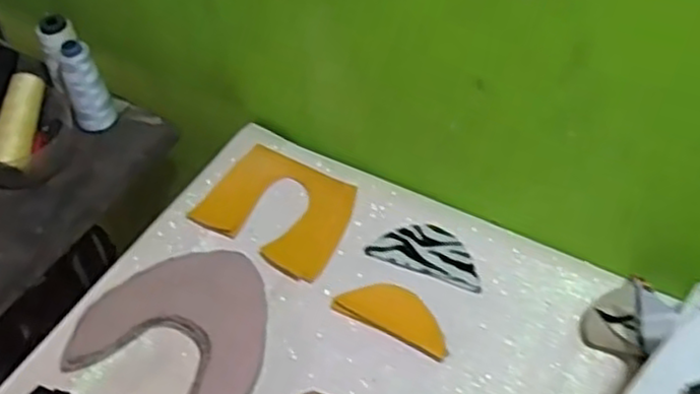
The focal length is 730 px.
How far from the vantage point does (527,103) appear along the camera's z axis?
2.033 feet

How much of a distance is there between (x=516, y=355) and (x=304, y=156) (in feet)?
1.00

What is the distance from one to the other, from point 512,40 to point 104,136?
1.606 ft

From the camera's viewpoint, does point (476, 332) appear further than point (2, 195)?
No

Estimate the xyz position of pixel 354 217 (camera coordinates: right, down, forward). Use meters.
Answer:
(0.004, 0.021, 0.747)

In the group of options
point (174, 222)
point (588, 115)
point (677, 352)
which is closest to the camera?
point (677, 352)

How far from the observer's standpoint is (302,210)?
758 mm

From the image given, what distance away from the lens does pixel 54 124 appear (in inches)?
32.46

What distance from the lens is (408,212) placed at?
0.75 metres

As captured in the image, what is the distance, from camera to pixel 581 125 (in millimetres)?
606

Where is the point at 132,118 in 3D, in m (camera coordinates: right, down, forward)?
(-0.259, -0.094, 0.859)

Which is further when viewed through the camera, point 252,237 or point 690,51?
point 252,237

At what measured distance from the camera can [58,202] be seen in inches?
30.77

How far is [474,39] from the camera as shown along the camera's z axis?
603mm

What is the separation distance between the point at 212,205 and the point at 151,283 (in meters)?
0.11

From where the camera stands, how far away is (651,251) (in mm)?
672

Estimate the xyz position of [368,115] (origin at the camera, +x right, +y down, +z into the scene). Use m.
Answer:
(0.019, -0.084, 0.746)

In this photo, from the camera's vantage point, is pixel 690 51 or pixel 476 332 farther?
pixel 476 332

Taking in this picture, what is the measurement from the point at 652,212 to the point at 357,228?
10.89 inches

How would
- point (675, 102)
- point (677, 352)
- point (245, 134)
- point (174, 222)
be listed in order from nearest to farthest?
point (677, 352) → point (675, 102) → point (174, 222) → point (245, 134)

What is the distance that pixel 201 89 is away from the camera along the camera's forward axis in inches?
34.61

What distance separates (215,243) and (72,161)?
0.708 feet

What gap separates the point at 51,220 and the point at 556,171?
51.8cm
